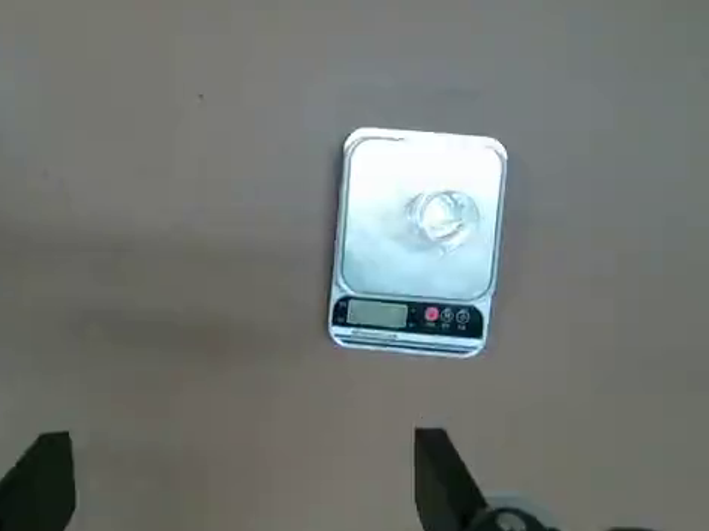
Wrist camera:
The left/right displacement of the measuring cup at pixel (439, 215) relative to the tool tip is 15 cm to the right.
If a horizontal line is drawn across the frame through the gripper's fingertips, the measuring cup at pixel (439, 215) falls above it.
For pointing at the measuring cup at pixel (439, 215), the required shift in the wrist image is up.
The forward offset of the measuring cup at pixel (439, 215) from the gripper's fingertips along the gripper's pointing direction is 37 cm.
